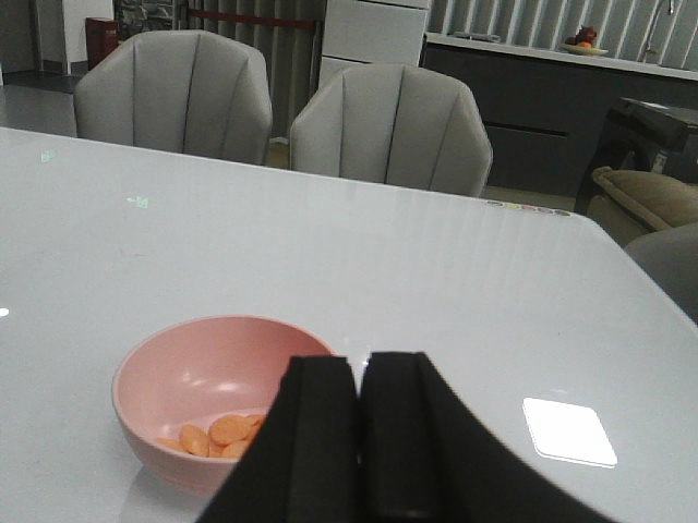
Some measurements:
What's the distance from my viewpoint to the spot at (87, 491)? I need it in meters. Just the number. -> 0.305
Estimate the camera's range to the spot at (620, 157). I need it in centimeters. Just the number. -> 194.2
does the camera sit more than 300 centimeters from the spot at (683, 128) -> No
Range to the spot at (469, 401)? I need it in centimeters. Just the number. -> 42.2
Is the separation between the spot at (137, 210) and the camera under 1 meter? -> Yes
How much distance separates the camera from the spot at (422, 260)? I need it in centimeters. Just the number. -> 65.4
